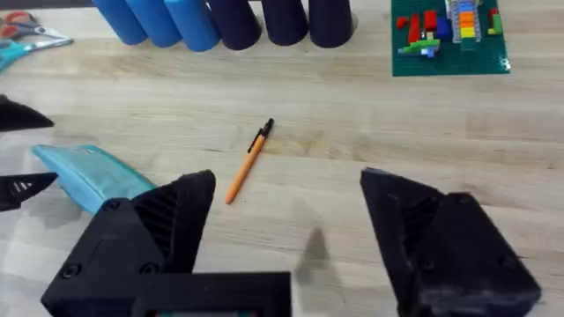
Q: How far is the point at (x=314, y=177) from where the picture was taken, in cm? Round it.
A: 46 centimeters
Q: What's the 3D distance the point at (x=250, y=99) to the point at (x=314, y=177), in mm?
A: 173 millimeters
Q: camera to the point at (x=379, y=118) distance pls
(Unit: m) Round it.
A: 0.47 meters
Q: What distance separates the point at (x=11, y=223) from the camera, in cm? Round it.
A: 53 centimeters
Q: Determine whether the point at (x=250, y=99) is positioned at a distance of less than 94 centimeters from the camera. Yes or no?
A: yes
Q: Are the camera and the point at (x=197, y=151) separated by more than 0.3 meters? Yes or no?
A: yes
